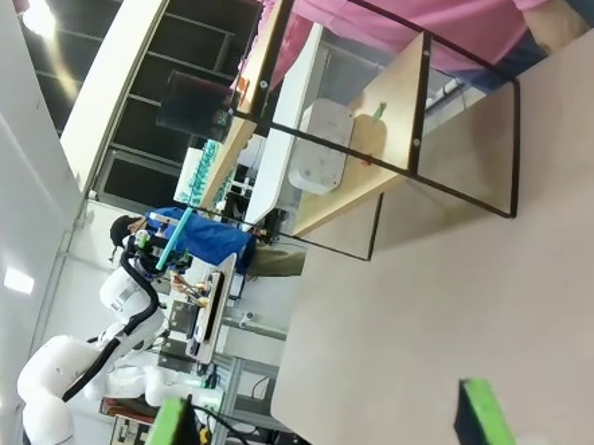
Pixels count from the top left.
closer one? the point at pixel (363, 188) / the surface at (323, 272)

It's the point at pixel (363, 188).

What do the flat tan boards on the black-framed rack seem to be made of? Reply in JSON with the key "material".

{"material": "wood"}

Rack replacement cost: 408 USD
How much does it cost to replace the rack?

408 USD

Judge whether the surface at (456, 365) lies more than 40 centimeters away from the camera.

yes

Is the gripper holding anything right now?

No, the green-tipped fingers are apart with nothing between them.

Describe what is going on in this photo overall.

The view is tilted and shows a large pale tabletop with a black-framed rack that has wooden boards on it. A person in pink stands by the table, and another person in a blue top and dark cap is in the background. A white robot arm is on the left, in what looks like a workshop or lab.

